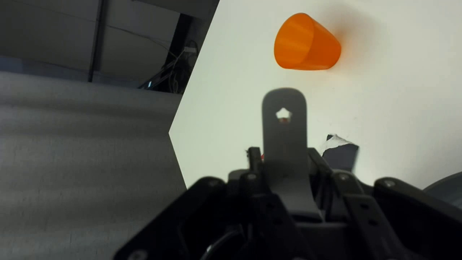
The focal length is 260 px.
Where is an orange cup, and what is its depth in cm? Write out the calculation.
Location: (299, 37)
Endpoints: (279, 29), (329, 68)
Apparent span = √((329 - 279)² + (68 - 29)²) = 63 px
Real span ≈ 9.6 cm
Distance from the camera = focal length × real span / apparent span = 260 × 9.6 / 63 = 39.6 cm
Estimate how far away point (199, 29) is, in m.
2.799
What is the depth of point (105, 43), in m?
3.081
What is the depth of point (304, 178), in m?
0.142
